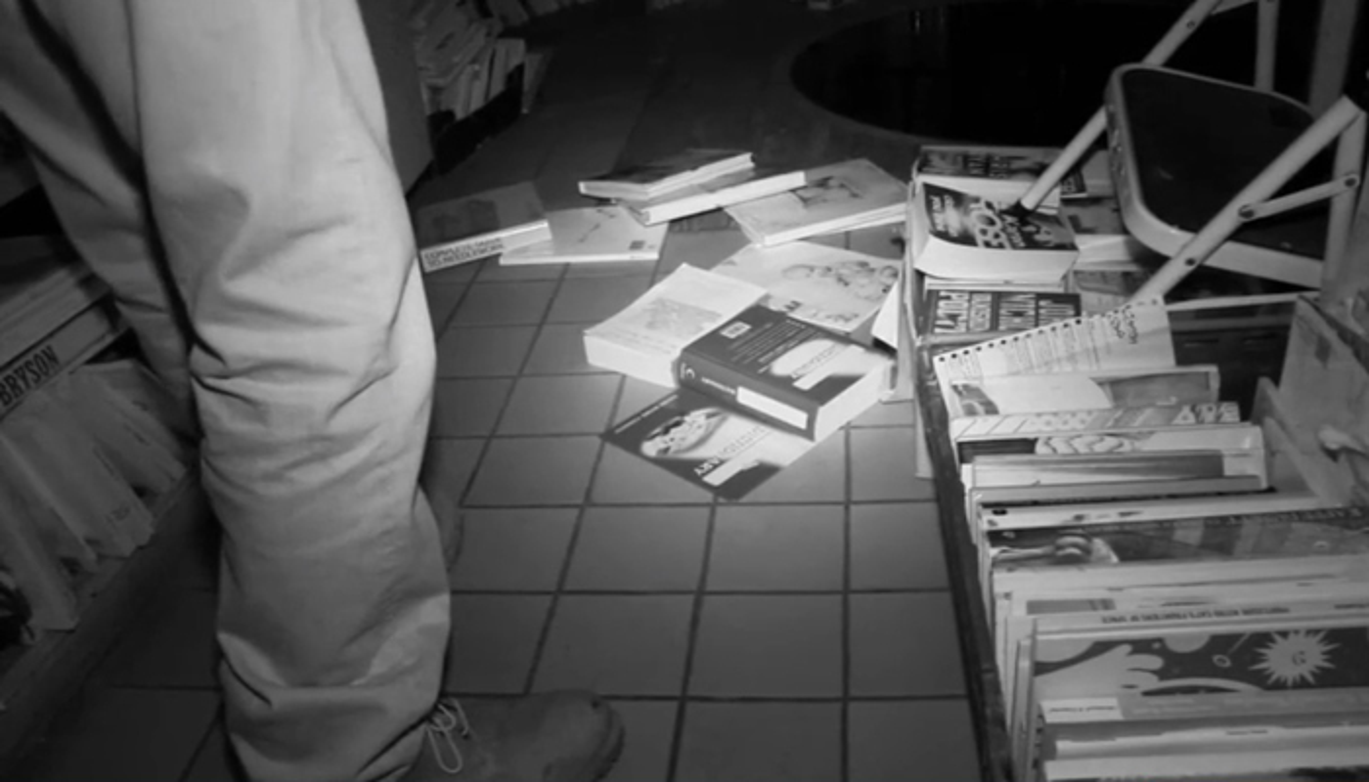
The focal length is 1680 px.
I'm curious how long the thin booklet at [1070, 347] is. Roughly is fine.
Maybe 0.2 metres.
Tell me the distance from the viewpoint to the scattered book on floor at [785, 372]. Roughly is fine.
The depth is 1.7 metres.
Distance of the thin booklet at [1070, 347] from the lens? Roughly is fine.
It's roughly 1.4 metres from the lens.
